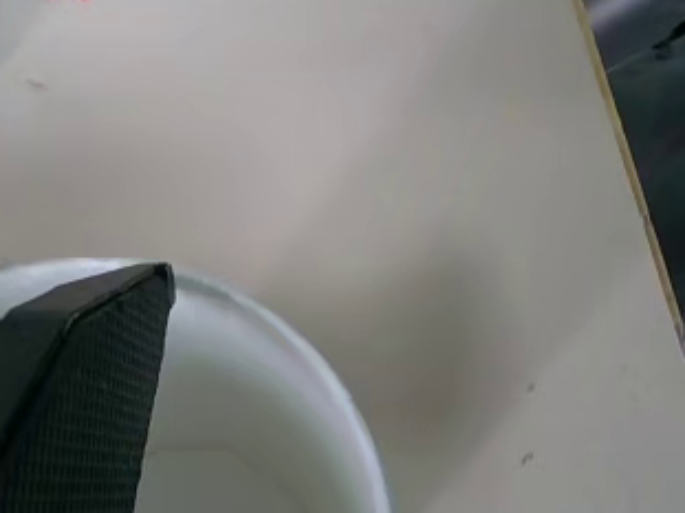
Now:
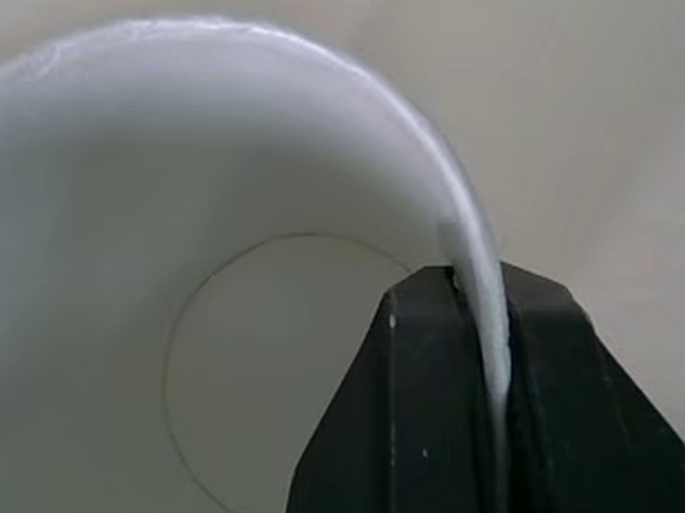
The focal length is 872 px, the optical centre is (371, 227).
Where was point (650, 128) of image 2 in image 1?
[457, 390]
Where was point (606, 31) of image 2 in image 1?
[434, 303]
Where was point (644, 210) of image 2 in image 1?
[443, 458]
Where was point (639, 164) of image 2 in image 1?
[445, 418]
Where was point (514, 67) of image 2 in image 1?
[355, 320]
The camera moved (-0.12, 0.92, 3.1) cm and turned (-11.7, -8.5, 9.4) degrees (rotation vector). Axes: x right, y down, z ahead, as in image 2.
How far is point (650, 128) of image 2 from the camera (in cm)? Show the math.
In image 1: (457, 390)
Lens distortion: small
With the camera's turn undone = (457, 390) rotated by (11.7, 8.5, -9.4) degrees = (599, 185)
Parallax in y = 185 - 128 = 57 px
Pixels from centre = 185 - 227 = -42 px
Depth = (focal length × move down - pixels from centre × move ahead) / parallax = (872 × 0.92 - (-42) × 3.1) / 57 = (802.24 - (-130.2)) / 57 = 932.44 / 57 = 16.4 cm
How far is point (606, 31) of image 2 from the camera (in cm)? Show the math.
In image 1: (434, 303)
Lens distortion: small
With the camera's turn undone = (434, 303) rotated by (11.7, 8.5, -9.4) degrees = (564, 102)
Parallax in y = 102 - 31 = 71 px
Pixels from centre = 102 - 227 = -125 px
Depth = (focal length × move down - pixels from centre × move ahead) / parallax = (872 × 0.92 - (-125) × 3.1) / 71 = (802.24 - (-387.5)) / 71 = 1189.74 / 71 = 16.8 cm
